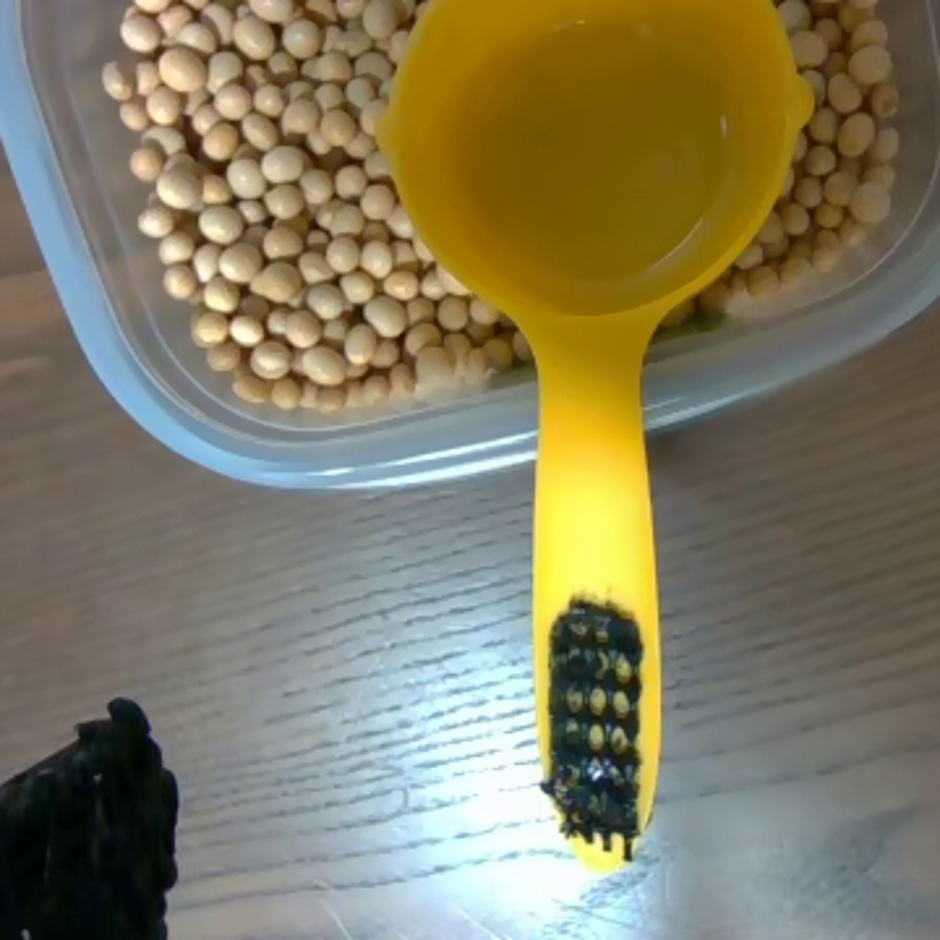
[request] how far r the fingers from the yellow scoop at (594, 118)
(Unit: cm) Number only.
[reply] 10.7
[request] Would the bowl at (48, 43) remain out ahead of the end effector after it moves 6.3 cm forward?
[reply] Yep.
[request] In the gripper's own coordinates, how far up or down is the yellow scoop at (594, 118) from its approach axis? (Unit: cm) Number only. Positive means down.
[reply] -6.5
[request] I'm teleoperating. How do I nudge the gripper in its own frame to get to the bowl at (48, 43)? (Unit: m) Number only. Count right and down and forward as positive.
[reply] [-0.085, -0.077, 0.081]
